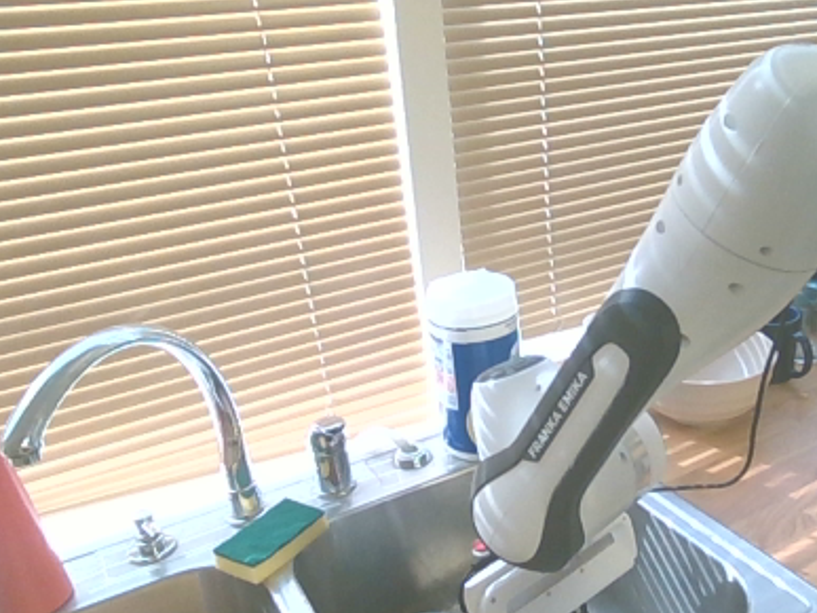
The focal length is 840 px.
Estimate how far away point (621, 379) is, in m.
0.542
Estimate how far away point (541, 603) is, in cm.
77.4
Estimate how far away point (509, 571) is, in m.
0.752
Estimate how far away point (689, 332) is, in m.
0.527
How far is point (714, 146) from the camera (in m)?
0.505
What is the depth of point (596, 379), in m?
0.552
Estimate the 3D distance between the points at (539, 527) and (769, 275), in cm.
24.1
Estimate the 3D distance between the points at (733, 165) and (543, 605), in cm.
46.3
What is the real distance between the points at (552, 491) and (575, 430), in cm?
5.3
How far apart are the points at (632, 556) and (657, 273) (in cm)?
41.3
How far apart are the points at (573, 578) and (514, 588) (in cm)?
7.4
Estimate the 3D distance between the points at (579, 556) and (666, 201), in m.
0.399
